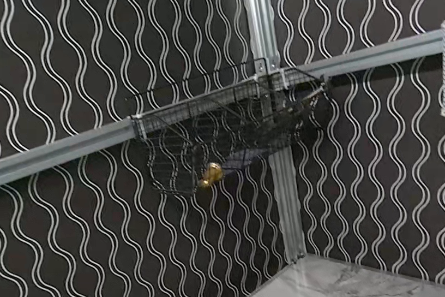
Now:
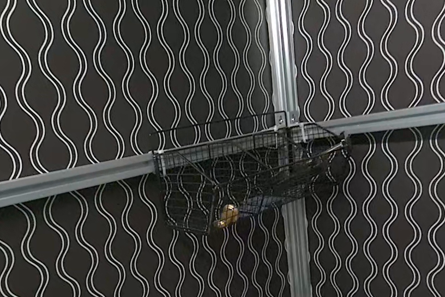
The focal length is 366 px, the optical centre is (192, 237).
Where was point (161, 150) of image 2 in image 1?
[139, 114]
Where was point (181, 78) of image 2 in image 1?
[153, 35]
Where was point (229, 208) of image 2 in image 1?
[212, 166]
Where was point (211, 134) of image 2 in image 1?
[190, 91]
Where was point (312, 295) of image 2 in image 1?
[305, 241]
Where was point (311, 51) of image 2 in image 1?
out of view
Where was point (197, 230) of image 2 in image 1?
[184, 191]
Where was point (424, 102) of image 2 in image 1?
[403, 35]
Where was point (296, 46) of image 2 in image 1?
out of view
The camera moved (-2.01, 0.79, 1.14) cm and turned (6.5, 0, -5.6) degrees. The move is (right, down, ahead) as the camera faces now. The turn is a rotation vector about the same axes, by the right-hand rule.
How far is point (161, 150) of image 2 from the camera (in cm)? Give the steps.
In image 1: (139, 114)
Lens distortion: small, but non-square pixels can throw off triangulation
Depth by eye ≈ 64.3 cm
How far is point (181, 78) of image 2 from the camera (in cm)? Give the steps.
In image 1: (153, 35)
Lens distortion: small, but non-square pixels can throw off triangulation
Depth by eye ≈ 66.5 cm
